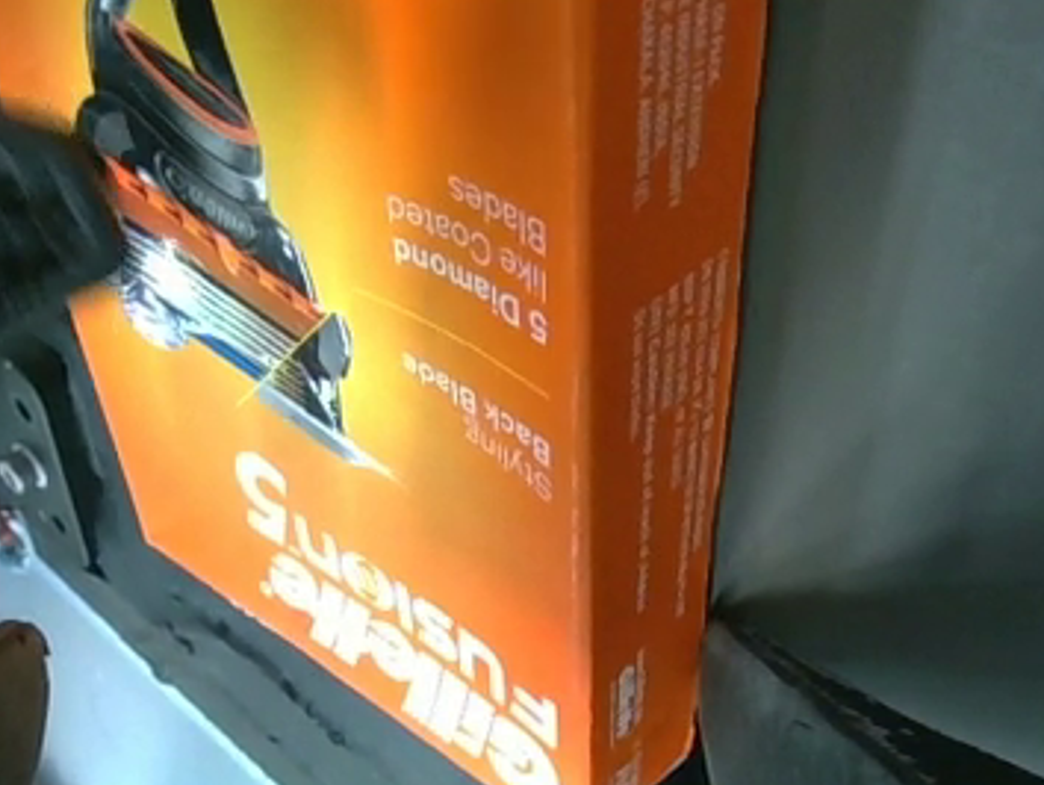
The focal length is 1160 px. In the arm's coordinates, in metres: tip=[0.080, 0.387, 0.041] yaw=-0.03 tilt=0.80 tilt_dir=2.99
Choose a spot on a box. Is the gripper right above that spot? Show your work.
Box: pixel (405, 33)
Spot straight below the gripper: (402, 618)
Gap right in the image ≈ 0.002 m
Gap up in the image ≈ 0.079 m
Image right, in the arm's axes = (cos(yaw), sin(yaw)) = (cos(-0.03), sin(-0.03)) = (1.000, -0.030)
Image up, in the arm's axes = (-sin(yaw), cos(yaw)) = (0.030, 1.000)
Move = gap right * image right + gap up * image up = 0.002 * (1.000, -0.030) + 0.079 * (0.030, 1.000) = (0.004, 0.079) m
New position = tip + move = (0.080, 0.387) + (0.004, 0.079) = (0.084, 0.466) m
Length of the move = sqrt(0.004^2 + 0.079^2) = 0.079 m
Lined up (within 0.02 m)? 0.079 >= 0.02, so no
